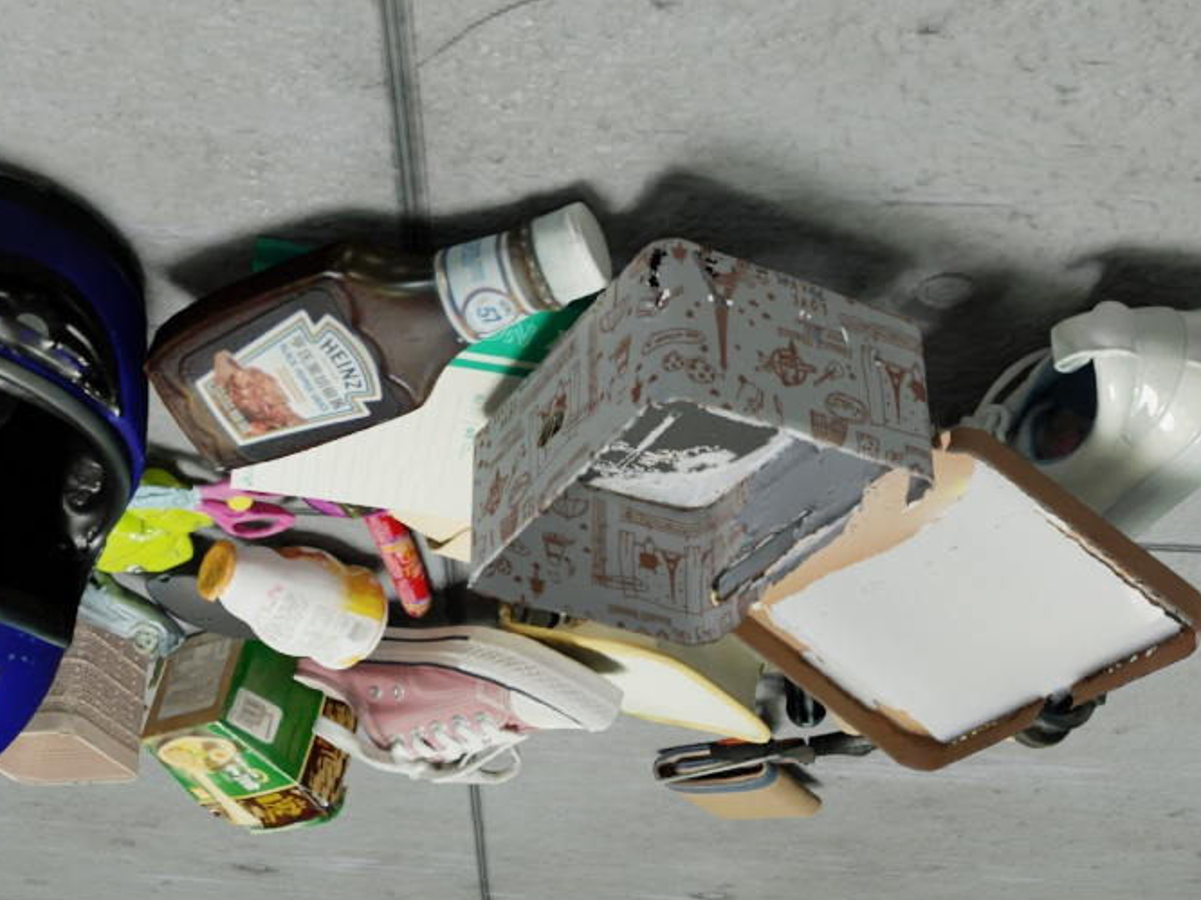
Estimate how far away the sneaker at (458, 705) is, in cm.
98.5
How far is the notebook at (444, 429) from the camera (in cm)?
75.3
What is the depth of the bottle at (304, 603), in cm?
95.0
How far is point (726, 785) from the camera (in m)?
1.220
